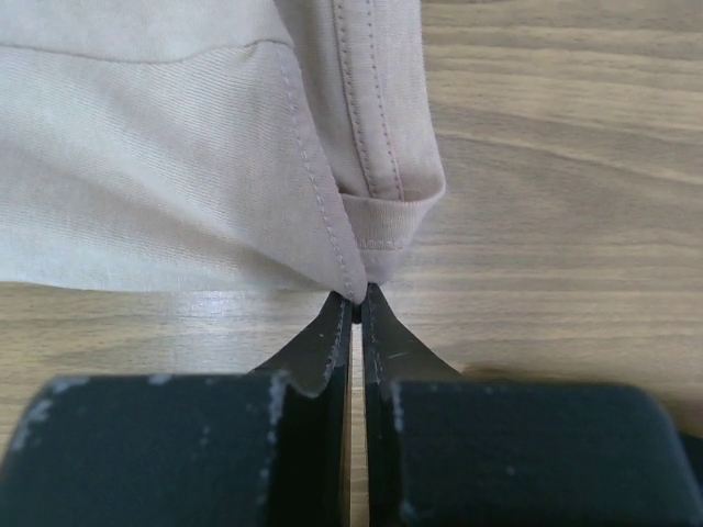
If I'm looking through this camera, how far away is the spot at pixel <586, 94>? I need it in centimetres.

13.3

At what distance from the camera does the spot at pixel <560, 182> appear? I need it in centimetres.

14.5

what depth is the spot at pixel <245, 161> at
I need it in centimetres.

12.6

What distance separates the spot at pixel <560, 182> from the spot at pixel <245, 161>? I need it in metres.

0.104

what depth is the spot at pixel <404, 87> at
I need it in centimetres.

12.3

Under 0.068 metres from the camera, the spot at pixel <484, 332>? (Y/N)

N

